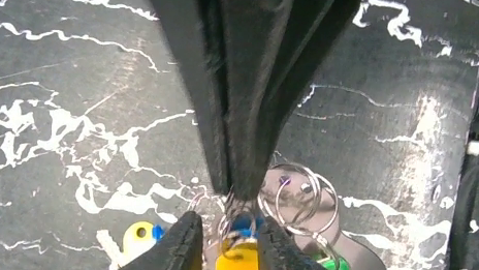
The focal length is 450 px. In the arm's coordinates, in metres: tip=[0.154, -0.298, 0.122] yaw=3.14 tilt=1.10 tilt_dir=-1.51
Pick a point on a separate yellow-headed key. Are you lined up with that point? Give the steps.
Separate yellow-headed key: pixel (238, 262)
Spot straight below the gripper: (253, 242)
Gap right in the image ≈ 0.002 m
Gap up in the image ≈ -0.013 m
Image right, in the arm's axes = (cos(yaw), sin(yaw)) = (cos(3.14), sin(3.14)) = (-1.000, 0.002)
Image up, in the arm's axes = (-sin(yaw), cos(yaw)) = (-0.002, -1.000)
Move = gap right * image right + gap up * image up = 0.002 * (-1.000, 0.002) + (-0.013) * (-0.002, -1.000) = (-0.002, 0.013) m
New position = tip + move = (0.154, -0.298) + (-0.002, 0.013) = (0.152, -0.285) m
Distance to move = sqrt((-0.002)^2 + 0.013^2) = 0.013 m
Lined up (within 0.02 m)? 0.013 < 0.02, so yes
